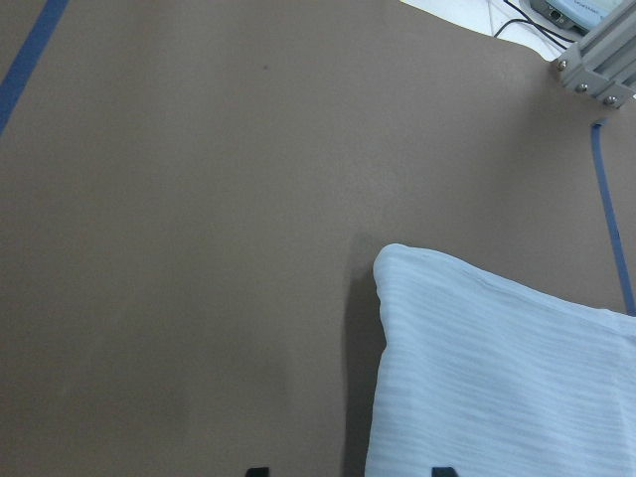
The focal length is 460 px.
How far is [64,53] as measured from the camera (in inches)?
9.61

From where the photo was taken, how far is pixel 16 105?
8.81 inches

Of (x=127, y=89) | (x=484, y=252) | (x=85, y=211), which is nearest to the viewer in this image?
(x=85, y=211)

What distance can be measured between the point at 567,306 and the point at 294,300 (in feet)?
0.606

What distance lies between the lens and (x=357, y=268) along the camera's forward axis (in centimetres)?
25.5

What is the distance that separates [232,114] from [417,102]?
137mm

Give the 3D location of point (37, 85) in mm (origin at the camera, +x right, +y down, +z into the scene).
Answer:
(-141, -78, 232)

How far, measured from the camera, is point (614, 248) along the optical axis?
340 mm

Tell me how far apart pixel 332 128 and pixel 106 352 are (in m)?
0.180

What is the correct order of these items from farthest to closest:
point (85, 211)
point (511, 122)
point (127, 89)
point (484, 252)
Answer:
point (511, 122)
point (484, 252)
point (127, 89)
point (85, 211)

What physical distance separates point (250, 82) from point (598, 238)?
0.885 ft

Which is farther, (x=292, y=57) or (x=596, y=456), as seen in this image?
(x=292, y=57)

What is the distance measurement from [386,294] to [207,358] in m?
0.097

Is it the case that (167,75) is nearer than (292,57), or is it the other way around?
(167,75)

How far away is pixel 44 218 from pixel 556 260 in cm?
30.4

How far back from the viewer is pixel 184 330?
210 mm

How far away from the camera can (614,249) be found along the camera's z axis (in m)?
0.339

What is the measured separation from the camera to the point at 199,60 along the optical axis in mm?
274

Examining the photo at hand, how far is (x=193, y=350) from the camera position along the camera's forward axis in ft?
0.682

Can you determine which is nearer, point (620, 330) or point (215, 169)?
point (215, 169)

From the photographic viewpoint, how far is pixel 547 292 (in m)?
0.298

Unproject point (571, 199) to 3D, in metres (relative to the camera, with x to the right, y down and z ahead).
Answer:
(0.189, -0.031, 0.344)

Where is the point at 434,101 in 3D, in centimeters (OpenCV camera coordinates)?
(8.4, -10.1, 33.4)
